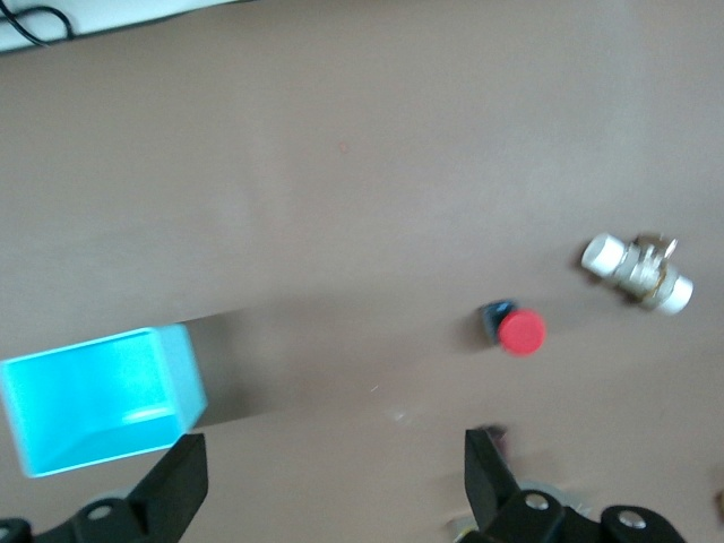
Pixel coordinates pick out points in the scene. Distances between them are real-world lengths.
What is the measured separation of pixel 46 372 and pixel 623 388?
0.57 metres

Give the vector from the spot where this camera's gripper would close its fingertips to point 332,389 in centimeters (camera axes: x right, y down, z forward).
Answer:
(-2.4, 5.4, 28.5)

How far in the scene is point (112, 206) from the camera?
44.1 centimetres

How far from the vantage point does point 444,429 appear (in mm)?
449

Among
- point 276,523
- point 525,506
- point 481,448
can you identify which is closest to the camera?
point 525,506

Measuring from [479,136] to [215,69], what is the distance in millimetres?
268

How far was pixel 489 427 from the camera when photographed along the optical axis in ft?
1.47

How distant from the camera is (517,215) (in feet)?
1.42

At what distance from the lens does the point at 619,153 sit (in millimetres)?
426

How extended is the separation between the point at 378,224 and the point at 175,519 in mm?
341

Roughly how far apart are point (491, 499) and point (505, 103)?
1.304ft

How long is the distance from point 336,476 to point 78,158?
0.42m

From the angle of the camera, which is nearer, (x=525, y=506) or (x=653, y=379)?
(x=525, y=506)

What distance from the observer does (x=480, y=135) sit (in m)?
0.43

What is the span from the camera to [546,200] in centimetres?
43.1

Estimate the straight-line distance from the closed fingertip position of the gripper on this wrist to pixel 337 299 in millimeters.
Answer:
282

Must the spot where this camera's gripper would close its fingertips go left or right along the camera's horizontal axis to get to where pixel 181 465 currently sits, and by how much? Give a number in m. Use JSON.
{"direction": "left", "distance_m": 0.045}

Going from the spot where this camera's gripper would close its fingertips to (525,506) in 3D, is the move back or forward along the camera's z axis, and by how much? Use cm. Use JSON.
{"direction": "back", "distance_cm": 6.1}

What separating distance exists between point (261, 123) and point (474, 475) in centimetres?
39.0

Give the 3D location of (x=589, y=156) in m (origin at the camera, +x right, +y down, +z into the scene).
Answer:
(0.220, -0.117, 0.427)

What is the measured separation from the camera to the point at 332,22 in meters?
0.42

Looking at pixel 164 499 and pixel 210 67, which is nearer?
pixel 164 499

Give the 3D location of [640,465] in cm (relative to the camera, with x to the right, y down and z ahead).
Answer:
(28.3, 19.5, 44.7)

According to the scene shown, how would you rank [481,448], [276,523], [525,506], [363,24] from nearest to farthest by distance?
[525,506] < [481,448] < [363,24] < [276,523]

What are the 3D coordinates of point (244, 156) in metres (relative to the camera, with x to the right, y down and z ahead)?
(-0.120, -0.119, 0.435)

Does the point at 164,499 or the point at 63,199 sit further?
the point at 63,199

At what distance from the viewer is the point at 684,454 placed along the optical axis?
0.45 metres
